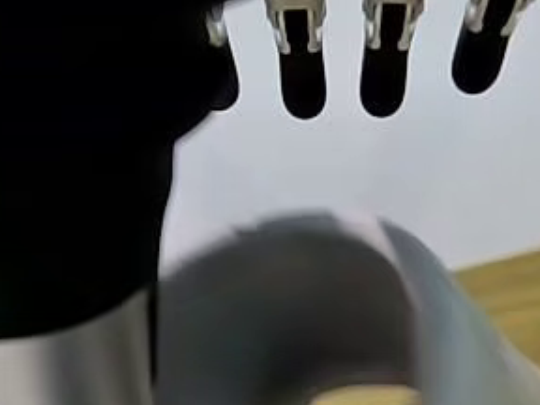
In terms of depth, which comes first from the camera: the spot at (439,351) or the spot at (432,270)? -> the spot at (439,351)
From this vantage point, how far off is the spot at (390,45)? -> 15.7 centimetres
Measure the straight-line distance from the spot at (175,383) to the spot at (522,293). -> 13.0 centimetres
